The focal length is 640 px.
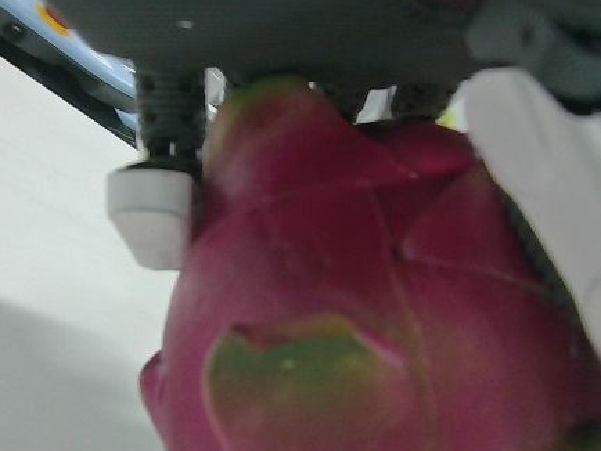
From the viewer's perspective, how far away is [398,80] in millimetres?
105

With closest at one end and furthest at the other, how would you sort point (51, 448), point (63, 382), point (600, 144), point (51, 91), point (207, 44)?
point (600, 144) → point (207, 44) → point (51, 448) → point (63, 382) → point (51, 91)

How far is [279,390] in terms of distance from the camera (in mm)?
83

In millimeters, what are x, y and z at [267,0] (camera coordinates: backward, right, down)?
(-85, -4, -30)

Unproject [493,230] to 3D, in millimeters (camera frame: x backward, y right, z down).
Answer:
(-90, 27, 1)

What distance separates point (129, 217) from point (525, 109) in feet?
0.220

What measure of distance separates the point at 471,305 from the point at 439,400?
0.043 ft

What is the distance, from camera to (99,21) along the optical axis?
9.1 centimetres

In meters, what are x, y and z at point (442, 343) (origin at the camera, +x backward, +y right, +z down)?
(-0.082, 0.018, 0.015)

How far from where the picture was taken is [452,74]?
0.331 feet

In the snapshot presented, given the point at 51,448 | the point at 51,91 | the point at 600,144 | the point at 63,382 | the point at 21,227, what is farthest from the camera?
the point at 51,91

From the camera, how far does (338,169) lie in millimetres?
96

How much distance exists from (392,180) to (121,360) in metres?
0.267

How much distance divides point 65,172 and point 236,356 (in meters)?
0.365

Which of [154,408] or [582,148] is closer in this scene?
[582,148]

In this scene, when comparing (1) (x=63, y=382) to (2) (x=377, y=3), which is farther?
(1) (x=63, y=382)

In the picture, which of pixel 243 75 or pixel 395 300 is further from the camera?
pixel 243 75

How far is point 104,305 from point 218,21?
0.285 metres

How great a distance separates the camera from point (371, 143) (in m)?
0.098

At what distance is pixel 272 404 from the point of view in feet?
0.271

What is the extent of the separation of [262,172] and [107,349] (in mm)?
252

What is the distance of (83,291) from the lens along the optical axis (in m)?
0.340

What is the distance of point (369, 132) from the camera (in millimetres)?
107
